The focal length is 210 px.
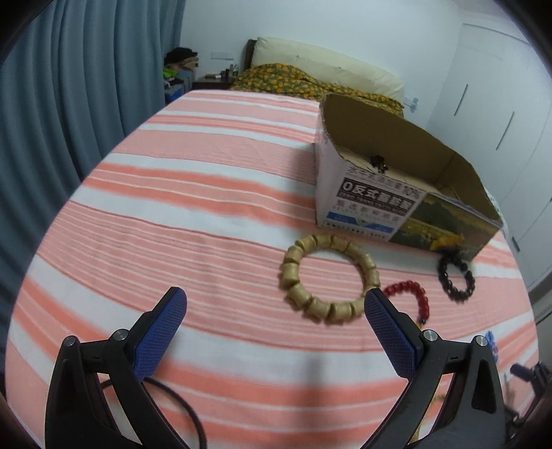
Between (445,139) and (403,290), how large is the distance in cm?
274.7

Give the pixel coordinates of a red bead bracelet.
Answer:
[412, 294]

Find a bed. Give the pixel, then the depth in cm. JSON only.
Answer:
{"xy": [311, 83], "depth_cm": 161.3}

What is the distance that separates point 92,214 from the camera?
0.171 m

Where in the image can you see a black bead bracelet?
(454, 276)

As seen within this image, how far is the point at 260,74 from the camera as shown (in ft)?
5.064

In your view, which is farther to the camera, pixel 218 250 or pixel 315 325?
pixel 218 250

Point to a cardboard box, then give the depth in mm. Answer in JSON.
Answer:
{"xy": [407, 193], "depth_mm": 163}

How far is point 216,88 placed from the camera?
5.708 feet

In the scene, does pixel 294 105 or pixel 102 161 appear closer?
pixel 102 161

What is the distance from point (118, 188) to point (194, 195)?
10.4cm

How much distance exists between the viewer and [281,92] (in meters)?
1.558

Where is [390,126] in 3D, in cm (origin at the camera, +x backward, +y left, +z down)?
(-28.6, -19.3, -17.0)

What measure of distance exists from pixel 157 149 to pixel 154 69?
159.1 centimetres

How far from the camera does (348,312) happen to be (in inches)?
5.79

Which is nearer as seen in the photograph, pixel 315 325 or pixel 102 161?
pixel 315 325

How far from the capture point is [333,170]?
6.75 inches

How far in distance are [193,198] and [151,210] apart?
0.152 feet

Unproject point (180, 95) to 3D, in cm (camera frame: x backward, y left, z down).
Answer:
(-158.1, 87.7, -124.8)

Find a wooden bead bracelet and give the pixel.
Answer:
(328, 280)

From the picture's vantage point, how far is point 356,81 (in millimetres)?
1686

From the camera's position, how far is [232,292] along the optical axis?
0.507 ft
